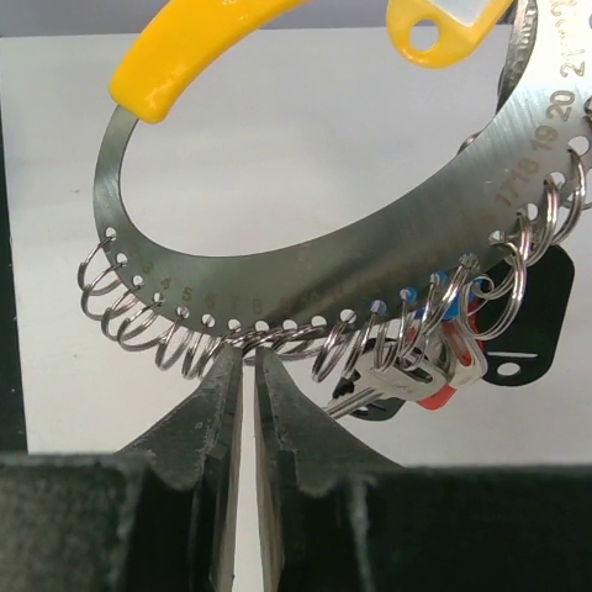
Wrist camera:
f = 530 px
Gripper fixed: must the silver numbered arc plate at pixel (327, 276) move left to align with it? Return a boolean.
Answer:
true
Should the yellow handle at pixel (461, 36) be slid right or left to be centred horizontally, assuming the camera doesn't move?
Answer:
left
In the image, is the silver numbered arc plate at pixel (327, 276) up or down from the yellow handle at pixel (461, 36)?
Answer:
down
